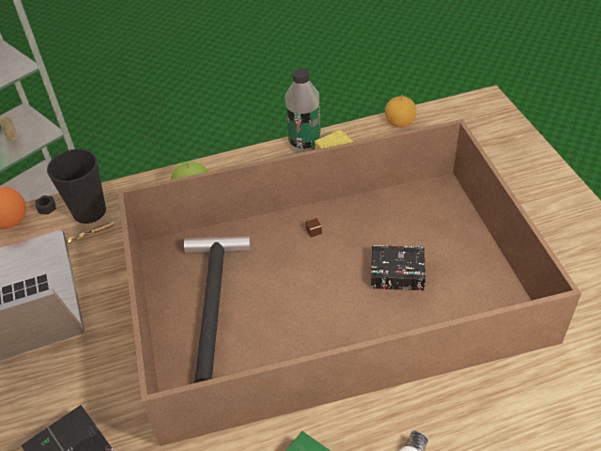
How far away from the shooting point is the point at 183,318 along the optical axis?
1114 millimetres

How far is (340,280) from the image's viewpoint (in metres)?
1.152

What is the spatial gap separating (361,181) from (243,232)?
0.229 metres

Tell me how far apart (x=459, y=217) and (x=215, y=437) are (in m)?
0.563

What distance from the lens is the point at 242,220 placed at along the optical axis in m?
1.257

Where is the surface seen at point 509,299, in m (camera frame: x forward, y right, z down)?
(1.109, 0.326, 0.115)

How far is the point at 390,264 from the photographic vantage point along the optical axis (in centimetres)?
113.0

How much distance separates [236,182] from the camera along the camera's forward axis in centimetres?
119.7

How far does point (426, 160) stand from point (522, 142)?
0.743 feet

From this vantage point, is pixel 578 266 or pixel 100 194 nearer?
pixel 578 266

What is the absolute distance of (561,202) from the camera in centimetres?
125.3

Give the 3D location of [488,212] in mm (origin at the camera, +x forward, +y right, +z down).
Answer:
(1194, 316, -21)

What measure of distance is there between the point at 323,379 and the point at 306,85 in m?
0.567

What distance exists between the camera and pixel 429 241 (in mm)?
1202

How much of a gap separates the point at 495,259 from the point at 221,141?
1842mm

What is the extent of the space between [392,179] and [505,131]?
0.279m

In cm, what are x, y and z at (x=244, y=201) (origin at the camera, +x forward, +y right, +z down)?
(123.2, -9.7, -4.2)

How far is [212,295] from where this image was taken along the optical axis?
3.646ft

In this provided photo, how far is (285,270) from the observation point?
46.18 inches
